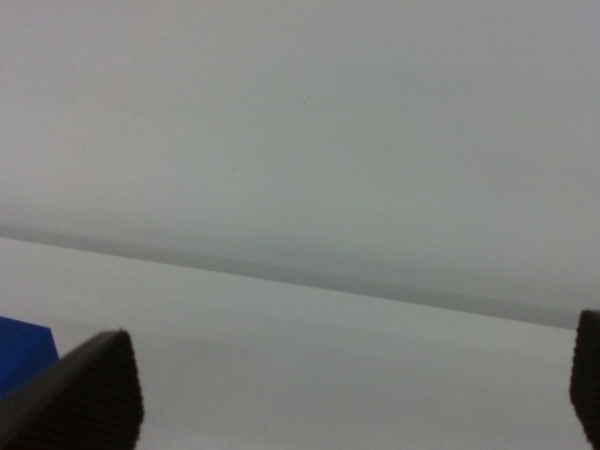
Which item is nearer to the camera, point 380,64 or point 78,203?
point 380,64

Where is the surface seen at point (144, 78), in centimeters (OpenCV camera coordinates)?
(-17.5, -16.5, 65.0)

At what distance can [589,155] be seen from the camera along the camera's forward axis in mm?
577

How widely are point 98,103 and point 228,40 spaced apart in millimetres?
183

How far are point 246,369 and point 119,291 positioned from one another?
0.19 m

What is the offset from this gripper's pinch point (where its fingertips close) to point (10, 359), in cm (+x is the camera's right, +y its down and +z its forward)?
(-19.6, 5.2, 25.0)

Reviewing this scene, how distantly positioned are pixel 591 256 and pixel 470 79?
0.25 meters

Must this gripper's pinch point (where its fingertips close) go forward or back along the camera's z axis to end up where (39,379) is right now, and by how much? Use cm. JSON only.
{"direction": "back", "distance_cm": 1.8}

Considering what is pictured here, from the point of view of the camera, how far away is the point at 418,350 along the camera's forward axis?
1.926ft

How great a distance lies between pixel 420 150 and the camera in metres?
0.62

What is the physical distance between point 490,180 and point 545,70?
127mm

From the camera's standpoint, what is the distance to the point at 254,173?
67.8 centimetres

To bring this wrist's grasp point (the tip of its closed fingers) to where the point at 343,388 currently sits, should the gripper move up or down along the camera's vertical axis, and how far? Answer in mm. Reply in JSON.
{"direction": "down", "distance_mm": 123}

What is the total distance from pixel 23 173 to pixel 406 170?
1.610 ft

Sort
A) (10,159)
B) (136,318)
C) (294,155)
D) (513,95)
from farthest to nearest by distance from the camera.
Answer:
(10,159) → (294,155) → (136,318) → (513,95)

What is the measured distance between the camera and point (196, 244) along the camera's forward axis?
2.461 ft

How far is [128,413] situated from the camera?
0.12 meters

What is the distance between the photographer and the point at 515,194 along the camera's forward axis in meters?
0.62

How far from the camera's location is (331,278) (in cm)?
72.7

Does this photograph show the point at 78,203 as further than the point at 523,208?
Yes

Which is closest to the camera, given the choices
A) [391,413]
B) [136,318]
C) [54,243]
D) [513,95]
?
[391,413]

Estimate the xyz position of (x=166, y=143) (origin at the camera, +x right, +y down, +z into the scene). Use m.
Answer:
(-0.158, -0.098, 0.684)

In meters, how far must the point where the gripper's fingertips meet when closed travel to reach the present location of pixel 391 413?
0.43

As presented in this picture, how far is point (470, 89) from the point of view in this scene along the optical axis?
0.57m

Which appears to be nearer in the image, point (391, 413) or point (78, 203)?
point (391, 413)

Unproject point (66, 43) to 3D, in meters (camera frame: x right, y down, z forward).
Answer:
(-0.259, -0.203, 0.648)

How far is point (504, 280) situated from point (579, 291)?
0.283 feet
